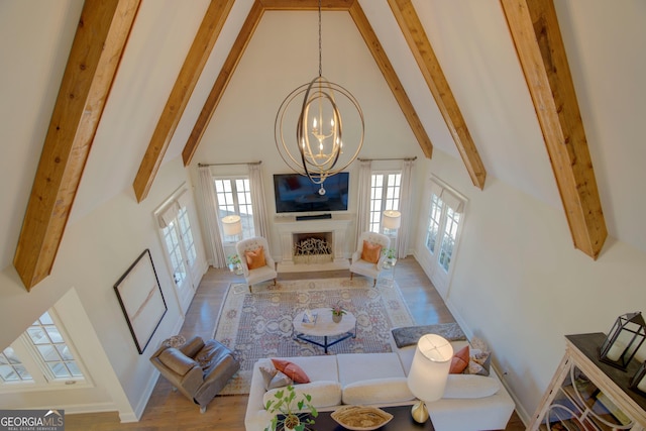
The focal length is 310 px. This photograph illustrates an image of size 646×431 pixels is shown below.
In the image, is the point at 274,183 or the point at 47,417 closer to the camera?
the point at 47,417

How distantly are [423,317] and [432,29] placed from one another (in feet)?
14.7

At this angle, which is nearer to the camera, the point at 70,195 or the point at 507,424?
the point at 70,195

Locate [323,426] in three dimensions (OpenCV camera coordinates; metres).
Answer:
(0.00, 1.89, 2.80)

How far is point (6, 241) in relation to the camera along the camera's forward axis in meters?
2.32

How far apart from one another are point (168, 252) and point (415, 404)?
4.15m

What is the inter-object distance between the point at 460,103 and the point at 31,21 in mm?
4030

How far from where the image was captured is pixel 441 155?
5883mm

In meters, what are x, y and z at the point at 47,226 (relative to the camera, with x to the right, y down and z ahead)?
(-2.10, 0.08, 2.38)

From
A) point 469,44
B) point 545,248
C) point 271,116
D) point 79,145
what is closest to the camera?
point 79,145

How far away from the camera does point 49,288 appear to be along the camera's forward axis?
2768 mm

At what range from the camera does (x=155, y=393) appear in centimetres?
432

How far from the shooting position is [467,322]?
5215mm

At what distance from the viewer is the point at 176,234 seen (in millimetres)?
5535

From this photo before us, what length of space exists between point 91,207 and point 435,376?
12.5ft

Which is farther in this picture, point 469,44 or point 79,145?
point 469,44

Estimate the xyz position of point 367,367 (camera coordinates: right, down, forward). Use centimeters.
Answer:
(59, 199, 408)

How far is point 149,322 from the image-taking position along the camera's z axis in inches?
172

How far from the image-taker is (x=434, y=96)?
4113 millimetres

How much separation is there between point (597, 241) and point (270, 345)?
4.38 meters

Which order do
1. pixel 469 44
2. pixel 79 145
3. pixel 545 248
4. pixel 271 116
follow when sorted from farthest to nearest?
pixel 271 116
pixel 545 248
pixel 469 44
pixel 79 145

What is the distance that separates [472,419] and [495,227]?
2466 millimetres

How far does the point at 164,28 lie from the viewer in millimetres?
2811
